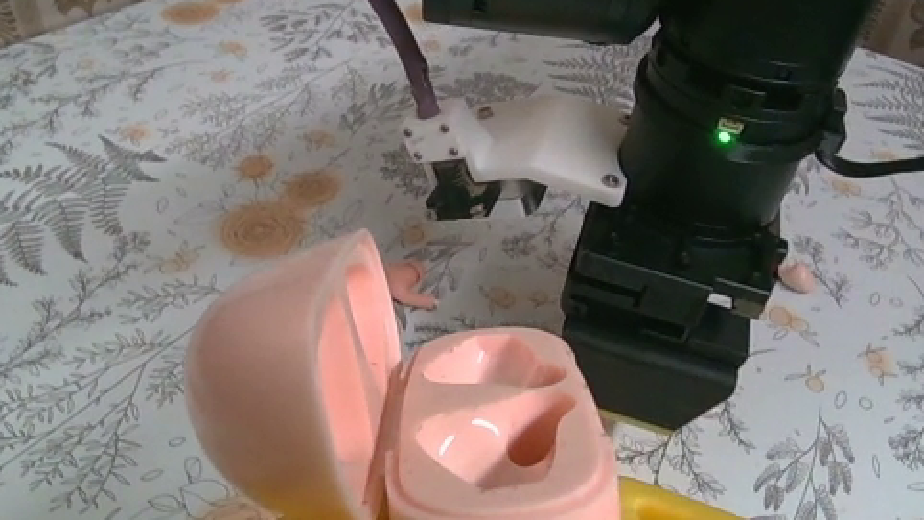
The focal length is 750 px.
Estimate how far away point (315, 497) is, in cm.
6.1
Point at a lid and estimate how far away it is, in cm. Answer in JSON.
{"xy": [292, 363], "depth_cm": 5.7}
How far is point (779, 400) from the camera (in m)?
0.331
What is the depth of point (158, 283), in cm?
35.1
